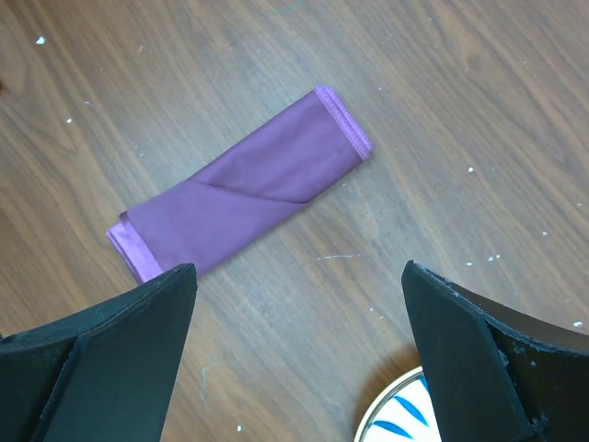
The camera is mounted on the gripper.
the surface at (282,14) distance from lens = 34.2 cm
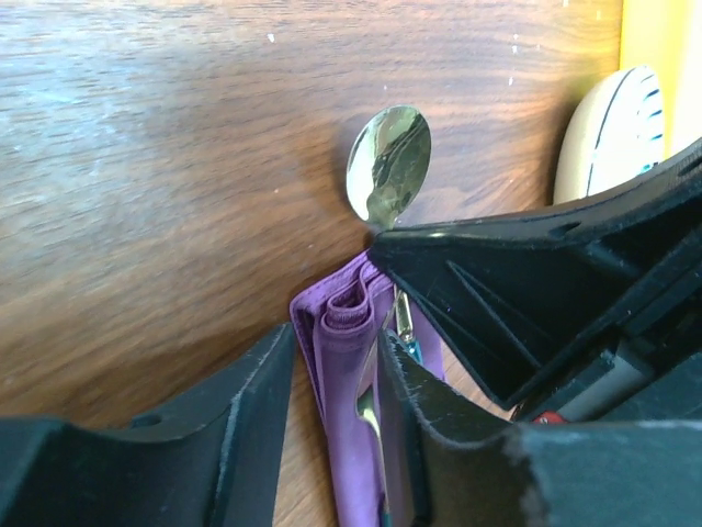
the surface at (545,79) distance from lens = 30.3 cm
